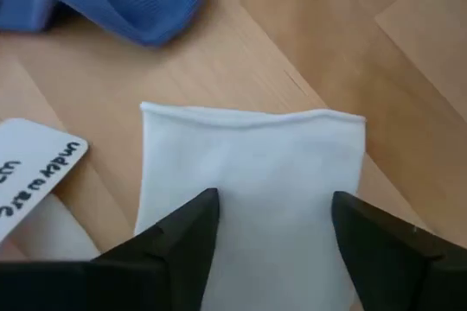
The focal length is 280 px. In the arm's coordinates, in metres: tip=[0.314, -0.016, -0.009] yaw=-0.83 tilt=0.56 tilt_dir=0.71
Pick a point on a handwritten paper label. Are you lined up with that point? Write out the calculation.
Handwritten paper label: pixel (28, 180)
Spot straight below the gripper: (276, 202)
Error right in the image ≈ -0.092 m
Error up in the image ≈ 0.007 m
Image right, in the arm's axes = (cos(yaw), sin(yaw)) = (cos(-0.83), sin(-0.83)) = (0.675, -0.738)
Image up, in the arm's axes = (-sin(yaw), cos(yaw)) = (0.738, 0.675)
Move = error right × image right + error up × image up = -0.092 × (0.675, -0.738) + 0.007 × (0.738, 0.675) = (-0.057, 0.073) m
Goal = tip + move = (0.314, -0.016) + (-0.057, 0.073) = (0.257, 0.057) m
Distance to move = √((-0.057)² + 0.073²) = 0.093 m
Lined up (within 0.02 m)? 0.093 ≥ 0.02, so no
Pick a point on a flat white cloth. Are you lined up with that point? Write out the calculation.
Flat white cloth: pixel (252, 164)
Spot straight below the gripper: (276, 202)
Error right in the image ≈ -0.009 m
Error up in the image ≈ 0.015 m
Image right, in the arm's axes = (cos(yaw), sin(yaw)) = (cos(-0.83), sin(-0.83)) = (0.675, -0.738)
Image up, in the arm's axes = (-sin(yaw), cos(yaw)) = (0.738, 0.675)
Move = error right × image right + error up × image up = -0.009 × (0.675, -0.738) + 0.015 × (0.738, 0.675) = (0.005, 0.017) m
Goal = tip + move = (0.314, -0.016) + (0.005, 0.017) = (0.319, 0.001) m
Distance to move = √(0.005² + 0.017²) = 0.018 m
Lined up (within 0.02 m)? 0.018 < 0.02, so yes
